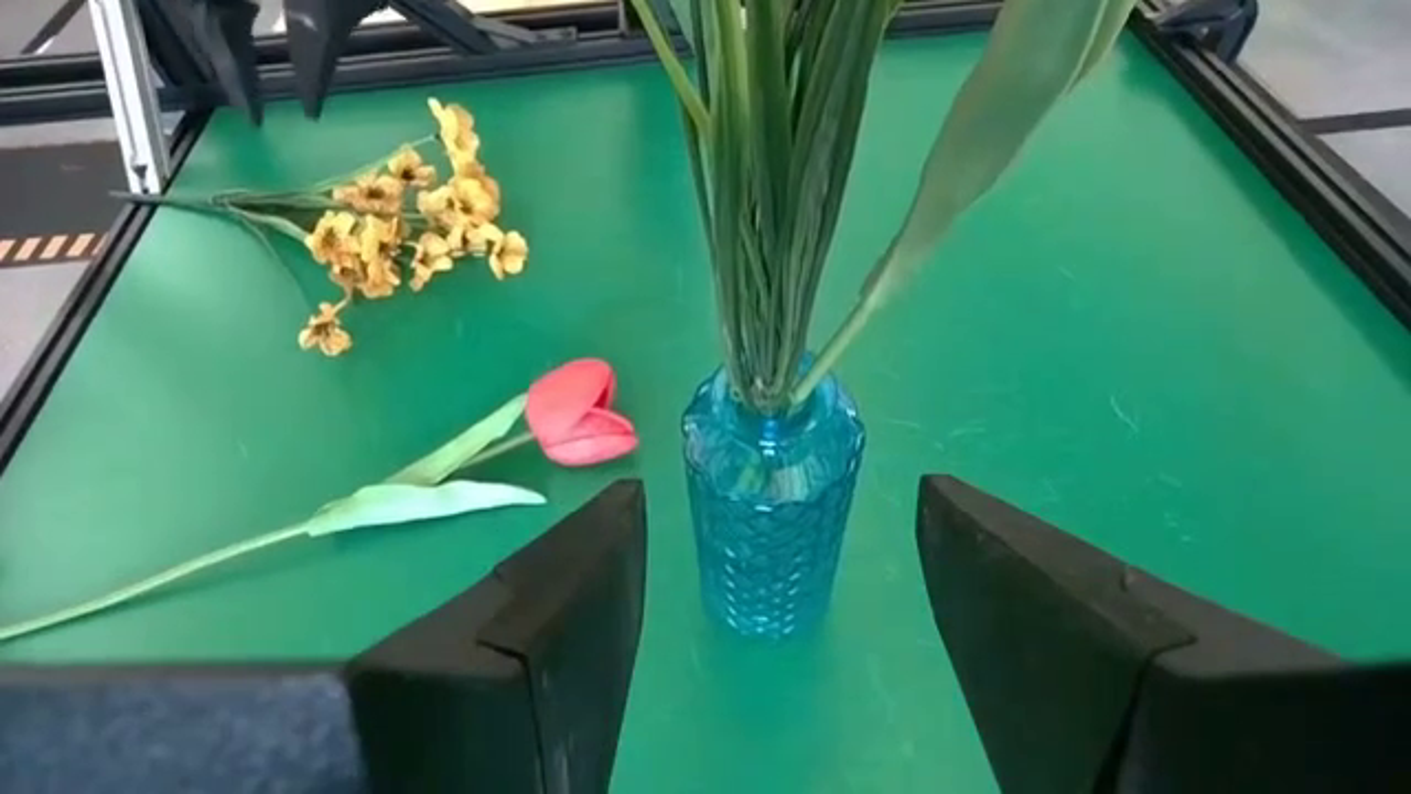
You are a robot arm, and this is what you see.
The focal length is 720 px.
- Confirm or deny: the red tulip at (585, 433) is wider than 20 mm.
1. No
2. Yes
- 2
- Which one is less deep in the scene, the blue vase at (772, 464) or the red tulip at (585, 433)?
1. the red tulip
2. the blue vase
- 2
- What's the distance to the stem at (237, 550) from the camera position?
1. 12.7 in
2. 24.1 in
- 1
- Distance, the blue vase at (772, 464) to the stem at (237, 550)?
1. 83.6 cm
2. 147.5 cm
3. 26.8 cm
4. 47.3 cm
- 3
